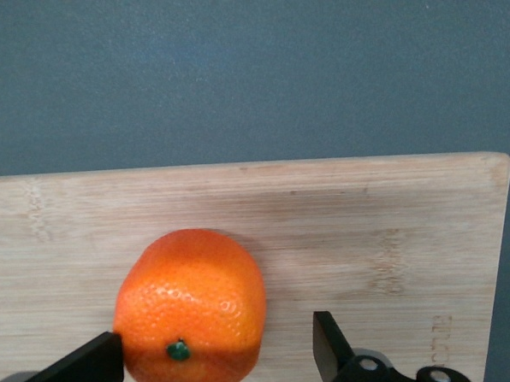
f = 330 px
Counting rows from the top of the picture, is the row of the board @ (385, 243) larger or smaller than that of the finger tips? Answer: Smaller.
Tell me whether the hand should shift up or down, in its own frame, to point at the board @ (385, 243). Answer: Up.
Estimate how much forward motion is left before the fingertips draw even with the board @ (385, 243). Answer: Approximately 0.8 centimetres.
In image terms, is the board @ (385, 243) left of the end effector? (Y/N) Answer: N
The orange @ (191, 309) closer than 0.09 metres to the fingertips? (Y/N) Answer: Y
